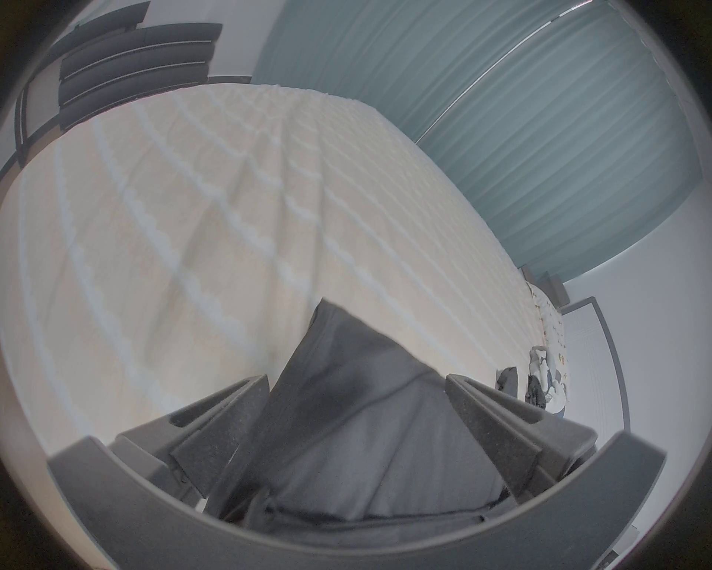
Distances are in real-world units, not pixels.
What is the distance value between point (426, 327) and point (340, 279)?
147 mm

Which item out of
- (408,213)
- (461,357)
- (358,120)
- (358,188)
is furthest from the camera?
(358,120)

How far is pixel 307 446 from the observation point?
0.12 metres

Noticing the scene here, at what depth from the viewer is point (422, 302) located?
0.944 ft

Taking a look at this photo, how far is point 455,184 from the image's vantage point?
1.18 metres

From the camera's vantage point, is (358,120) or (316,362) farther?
(358,120)

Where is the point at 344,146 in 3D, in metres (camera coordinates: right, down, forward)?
(-0.025, -0.313, 0.378)

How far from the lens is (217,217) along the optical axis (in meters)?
0.16

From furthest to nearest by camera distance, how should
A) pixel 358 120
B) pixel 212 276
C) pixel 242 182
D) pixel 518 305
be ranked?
pixel 518 305 → pixel 358 120 → pixel 242 182 → pixel 212 276

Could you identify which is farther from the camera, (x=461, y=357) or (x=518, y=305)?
(x=518, y=305)

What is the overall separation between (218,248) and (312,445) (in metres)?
0.19

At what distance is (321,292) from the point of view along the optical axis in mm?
199

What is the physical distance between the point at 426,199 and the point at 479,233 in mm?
391

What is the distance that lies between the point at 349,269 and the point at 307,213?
0.286ft

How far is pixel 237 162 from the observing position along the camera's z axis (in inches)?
7.87

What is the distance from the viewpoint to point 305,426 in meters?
0.13

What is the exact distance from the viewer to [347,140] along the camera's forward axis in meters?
0.40

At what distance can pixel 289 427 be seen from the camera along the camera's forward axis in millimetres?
121

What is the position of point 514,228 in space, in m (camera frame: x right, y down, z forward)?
(1.196, -0.429, 1.150)

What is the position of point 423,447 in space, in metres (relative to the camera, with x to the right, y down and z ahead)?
(0.077, 0.182, 0.169)

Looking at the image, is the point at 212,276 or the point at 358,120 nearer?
the point at 212,276

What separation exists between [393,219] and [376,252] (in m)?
0.11

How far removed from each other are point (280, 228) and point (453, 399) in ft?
0.70
